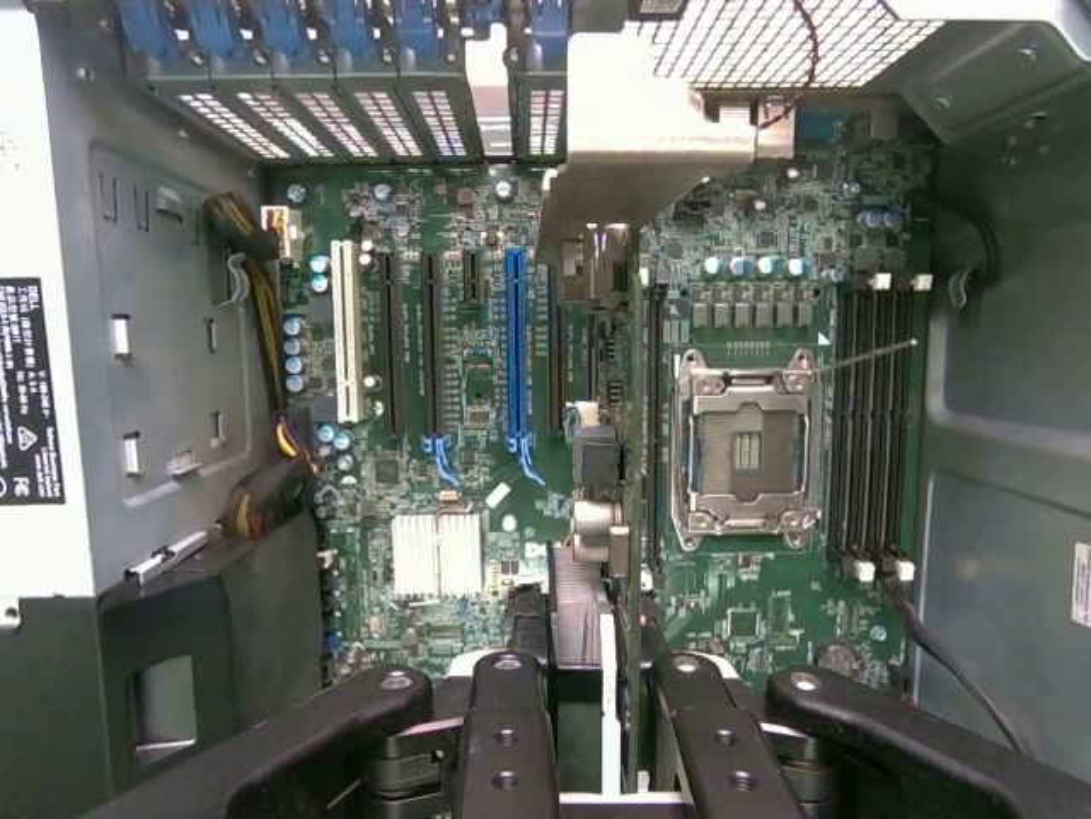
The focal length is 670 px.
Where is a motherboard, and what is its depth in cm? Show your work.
Pixel: (464, 388)
Endpoints: (292, 399), (919, 399)
Size in the image = 919 - 292 = 627 px
Physical size ≈ 31.6 cm
Distance = focal length × physical size / size in the image = 670 × 31.6 / 627 = 33.8 cm
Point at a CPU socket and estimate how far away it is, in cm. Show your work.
Pixel: (744, 456)
Endpoints: (746, 369), (746, 534)
Size in the image = 534 - 369 = 165 px
Physical size ≈ 8.4 cm
Distance = focal length × physical size / size in the image = 670 × 8.4 / 165 = 34.1 cm
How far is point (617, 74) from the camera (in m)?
0.088
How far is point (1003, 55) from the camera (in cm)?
22.2
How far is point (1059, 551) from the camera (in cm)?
25.6
